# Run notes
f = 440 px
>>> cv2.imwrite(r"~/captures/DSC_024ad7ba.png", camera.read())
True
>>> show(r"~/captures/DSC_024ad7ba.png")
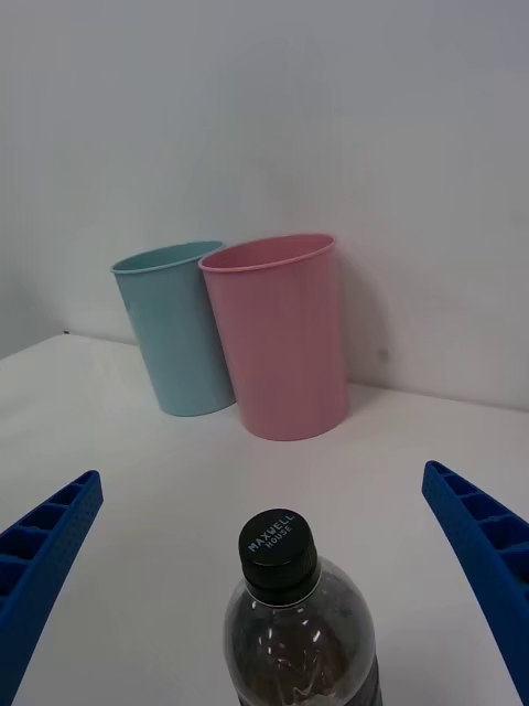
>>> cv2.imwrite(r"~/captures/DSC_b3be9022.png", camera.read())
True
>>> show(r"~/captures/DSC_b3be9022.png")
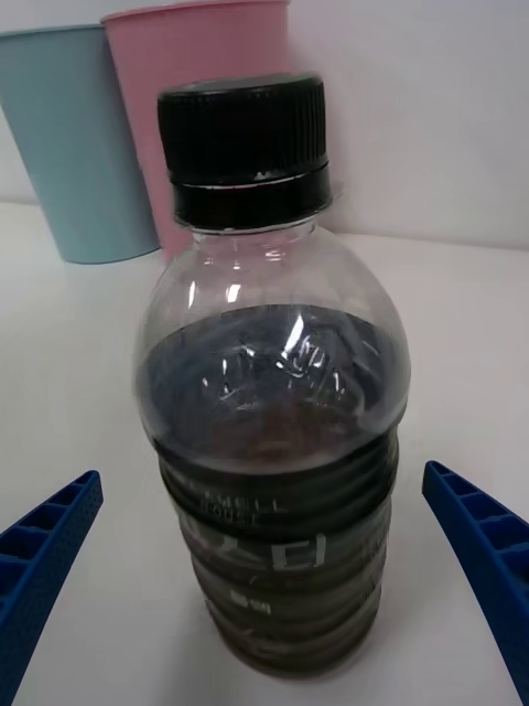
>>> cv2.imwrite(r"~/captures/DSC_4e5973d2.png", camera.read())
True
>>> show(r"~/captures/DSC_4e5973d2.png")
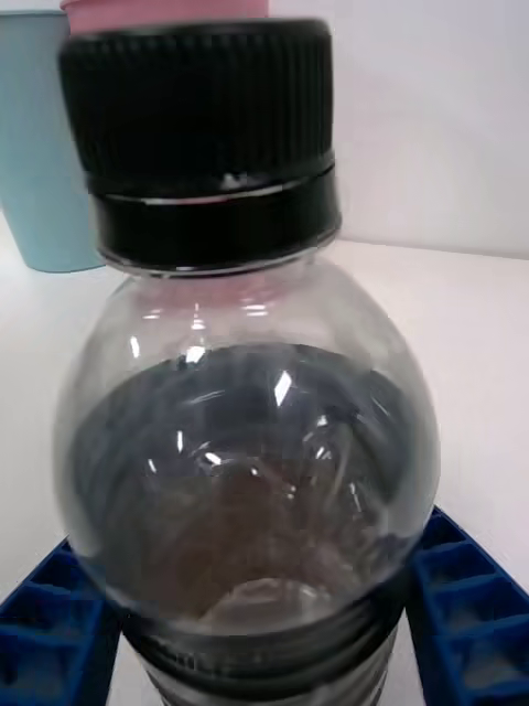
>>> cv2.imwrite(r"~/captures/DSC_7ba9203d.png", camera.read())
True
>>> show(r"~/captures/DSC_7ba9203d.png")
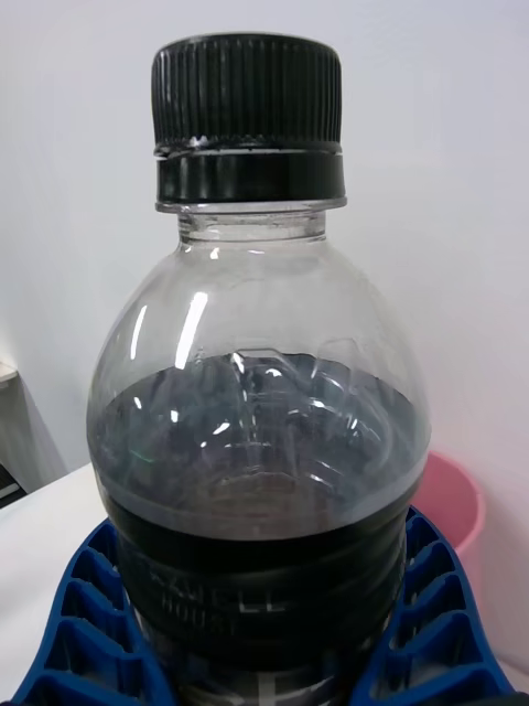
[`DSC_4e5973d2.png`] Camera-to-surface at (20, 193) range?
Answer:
41.7 centimeters
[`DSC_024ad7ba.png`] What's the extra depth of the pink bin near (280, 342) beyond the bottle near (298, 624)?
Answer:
30.6 centimeters
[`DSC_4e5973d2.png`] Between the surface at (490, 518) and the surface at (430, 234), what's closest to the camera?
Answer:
the surface at (490, 518)
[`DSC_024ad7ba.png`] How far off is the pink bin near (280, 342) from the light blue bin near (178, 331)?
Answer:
16.0 centimeters
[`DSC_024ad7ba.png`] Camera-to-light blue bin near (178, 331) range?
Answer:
56.9 centimeters
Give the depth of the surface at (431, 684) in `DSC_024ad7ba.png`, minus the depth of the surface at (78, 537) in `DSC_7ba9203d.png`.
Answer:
-45.1 centimeters
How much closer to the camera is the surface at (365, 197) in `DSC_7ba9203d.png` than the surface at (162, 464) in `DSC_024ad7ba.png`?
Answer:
18.5 centimeters
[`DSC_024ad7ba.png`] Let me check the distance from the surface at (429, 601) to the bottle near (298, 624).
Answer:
19.8 centimeters
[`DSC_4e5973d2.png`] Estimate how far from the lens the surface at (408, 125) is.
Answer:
39.6 centimeters
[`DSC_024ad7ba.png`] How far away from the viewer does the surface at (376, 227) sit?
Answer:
51.7 centimeters
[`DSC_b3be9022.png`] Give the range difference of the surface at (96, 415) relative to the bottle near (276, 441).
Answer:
19.4 centimeters
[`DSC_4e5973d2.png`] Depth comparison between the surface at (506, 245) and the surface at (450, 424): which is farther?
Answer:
the surface at (506, 245)
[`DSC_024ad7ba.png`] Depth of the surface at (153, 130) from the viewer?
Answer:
65.6 centimeters
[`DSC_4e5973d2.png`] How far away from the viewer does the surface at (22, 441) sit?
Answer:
25.3 centimeters
